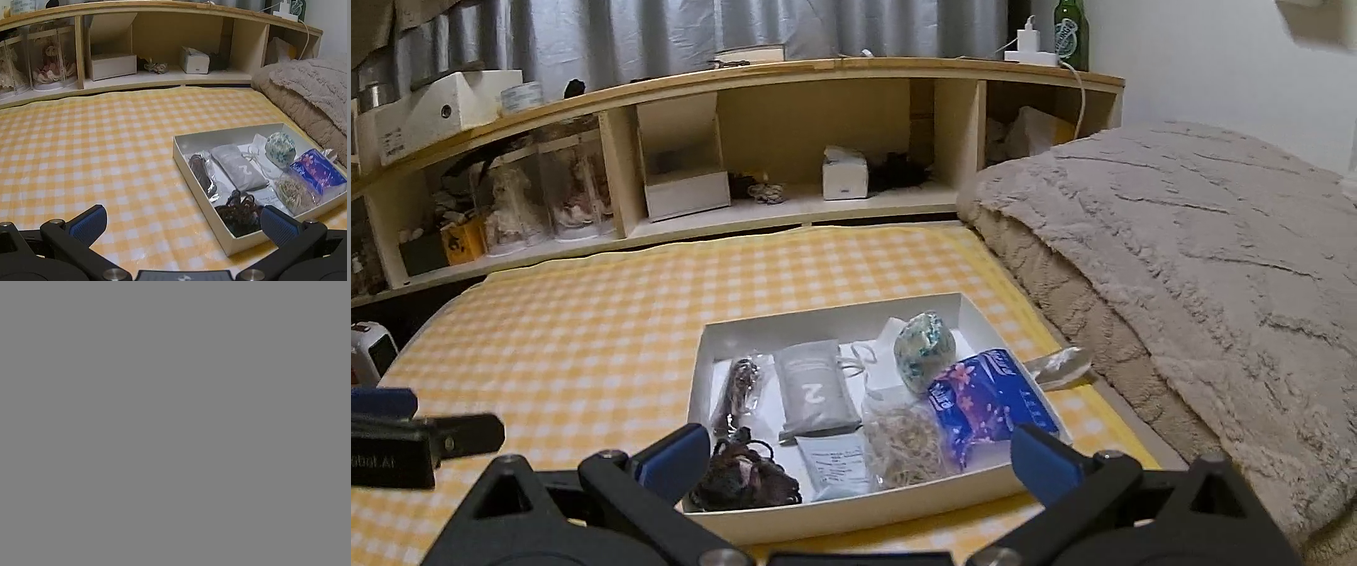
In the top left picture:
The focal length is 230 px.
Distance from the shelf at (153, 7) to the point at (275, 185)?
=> I get 0.612 meters.
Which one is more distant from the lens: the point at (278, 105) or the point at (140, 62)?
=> The point at (140, 62) is the more distant one.
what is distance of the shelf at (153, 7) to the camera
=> 0.644 meters, roughly.
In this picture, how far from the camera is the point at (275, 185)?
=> Roughly 0.425 meters from the viewpoint.
